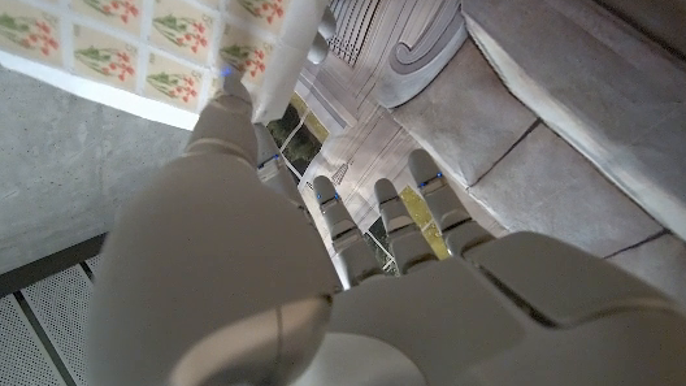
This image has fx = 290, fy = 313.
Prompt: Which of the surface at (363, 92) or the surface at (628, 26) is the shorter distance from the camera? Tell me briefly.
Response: The surface at (628, 26) is in front.

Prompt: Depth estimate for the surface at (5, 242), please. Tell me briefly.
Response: Roughly 827 millimeters from the viewpoint.

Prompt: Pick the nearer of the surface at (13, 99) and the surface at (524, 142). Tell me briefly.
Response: Going with the surface at (524, 142).

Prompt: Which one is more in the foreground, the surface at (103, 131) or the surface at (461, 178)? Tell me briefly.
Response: The surface at (461, 178).

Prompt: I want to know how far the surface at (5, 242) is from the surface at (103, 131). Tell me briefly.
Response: About 458 millimeters, straight-line.

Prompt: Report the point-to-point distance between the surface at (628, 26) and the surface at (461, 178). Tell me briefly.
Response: approx 243 millimeters

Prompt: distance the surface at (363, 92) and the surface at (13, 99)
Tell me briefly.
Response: Roughly 789 millimeters.

